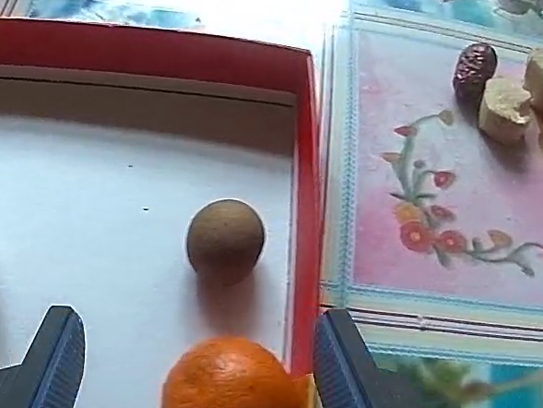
Pick the farther one: the brown round fruit at column 226, row 233 or the orange at column 230, row 403.
brown round fruit
Tell me if the brown round fruit at column 226, row 233 is wider than 4.9 centimeters. Answer yes or no.
no
